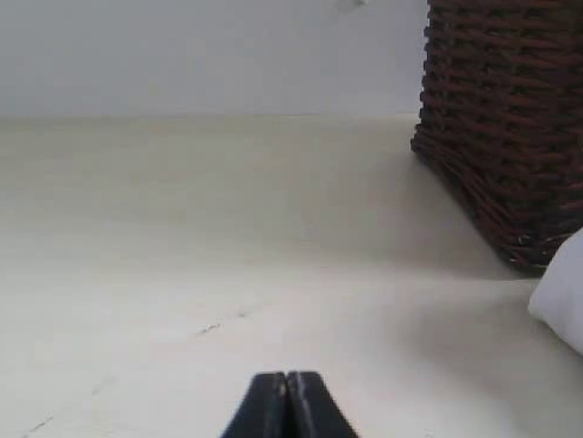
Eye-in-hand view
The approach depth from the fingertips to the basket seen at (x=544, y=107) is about 30.0 cm.
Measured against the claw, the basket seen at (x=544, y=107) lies right.
